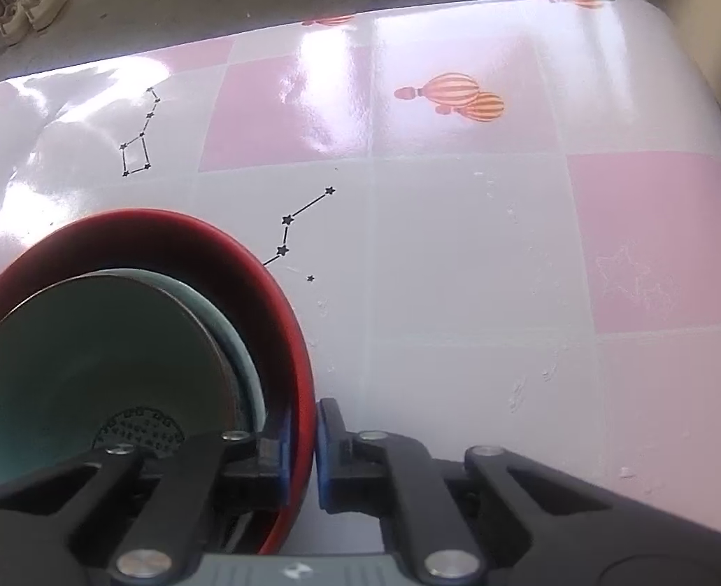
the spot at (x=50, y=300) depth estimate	161 millimetres
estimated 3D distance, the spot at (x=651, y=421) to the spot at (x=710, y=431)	35 millimetres
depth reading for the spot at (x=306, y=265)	272 millimetres
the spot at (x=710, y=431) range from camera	208 millimetres
